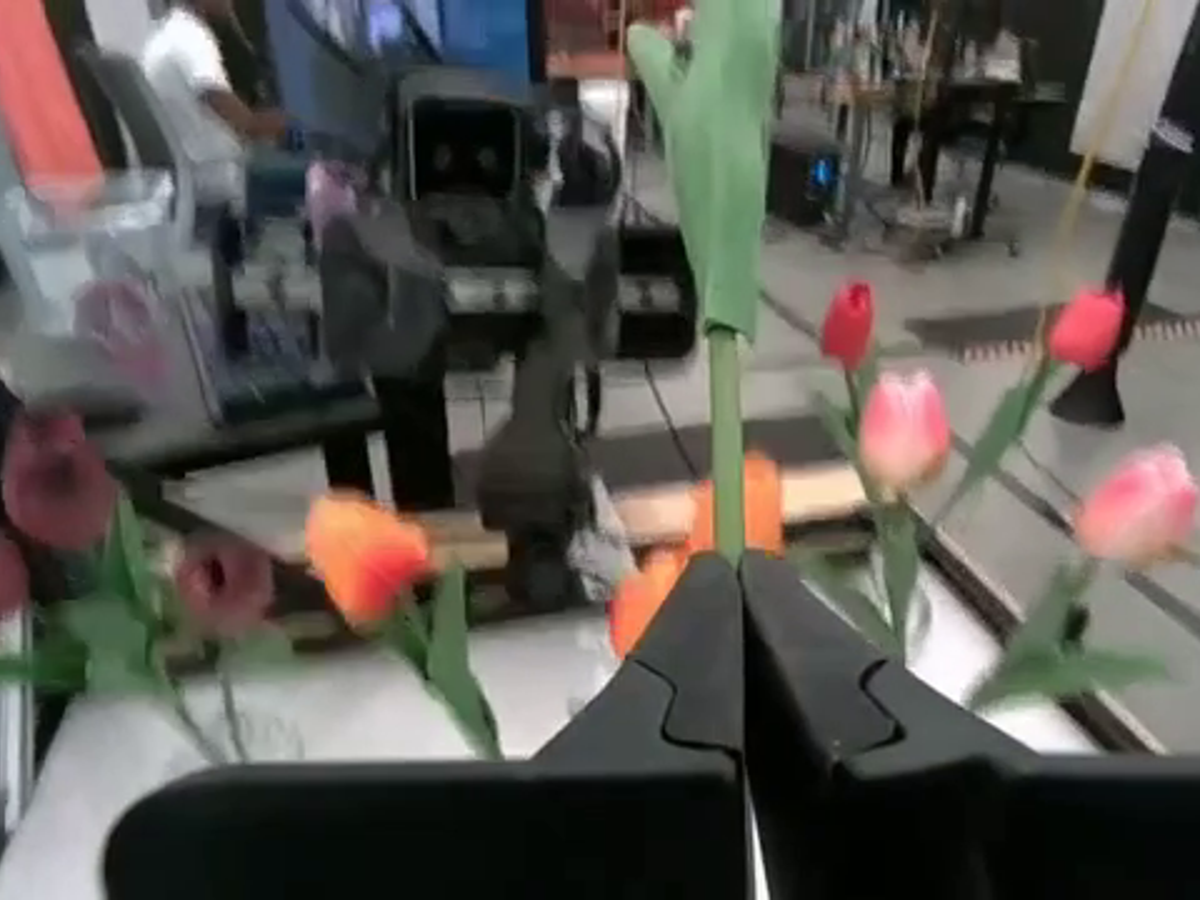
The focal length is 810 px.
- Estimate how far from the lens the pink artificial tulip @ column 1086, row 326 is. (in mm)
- 454 mm
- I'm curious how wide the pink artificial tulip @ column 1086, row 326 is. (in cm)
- 3.3 cm
